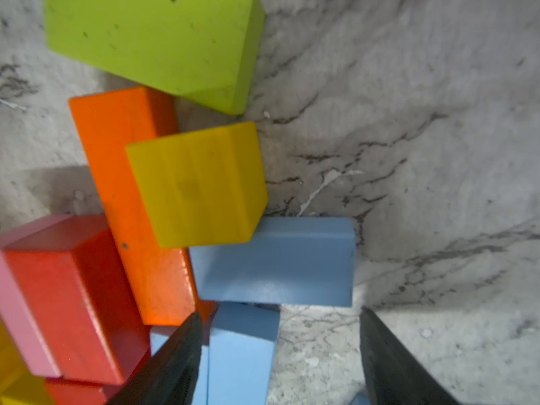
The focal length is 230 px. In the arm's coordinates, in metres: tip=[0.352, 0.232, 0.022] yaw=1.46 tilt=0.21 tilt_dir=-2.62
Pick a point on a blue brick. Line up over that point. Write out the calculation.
Blue brick: at (243, 350)
Going straight down, the gripper lands at: (286, 306)
Gap right in the image ≈ -0.017 m
Gap up in the image ≈ -0.012 m
Image right, in the arm's axes = (cos(yaw), sin(yaw)) = (cos(1.46), sin(1.46)) = (0.111, 0.994)
Image up, in the arm's axes = (-sin(yaw), cos(yaw)) = (-0.994, 0.111)
Move = gap right * image right + gap up * image up = -0.017 * (0.111, 0.994) + (-0.012) * (-0.994, 0.111) = (0.010, -0.018) m
Target = tip + move = (0.352, 0.232) + (0.010, -0.018) = (0.362, 0.214) m
Distance to move = sqrt(0.010^2 + (-0.018)^2) = 0.021 m
Lined up already (within 0.02 m)? 0.021 >= 0.02, so no
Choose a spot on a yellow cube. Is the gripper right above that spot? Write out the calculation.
Yellow cube: at (198, 186)
Going straight down, the gripper lands at: (286, 306)
Gap right in the image ≈ -0.021 m
Gap up in the image ≈ 0.061 m
Image right, in the arm's axes = (cos(yaw), sin(yaw)) = (cos(1.46), sin(1.46)) = (0.111, 0.994)
Image up, in the arm's axes = (-sin(yaw), cos(yaw)) = (-0.994, 0.111)
Move = gap right * image right + gap up * image up = -0.021 * (0.111, 0.994) + 0.061 * (-0.994, 0.111) = (-0.063, -0.014) m
Target = tip + move = (0.352, 0.232) + (-0.063, -0.014) = (0.289, 0.218) m
Distance to move = sqrt((-0.063)^2 + (-0.014)^2) = 0.065 m
Lined up (within 0.02 m)? 0.065 >= 0.02, so no
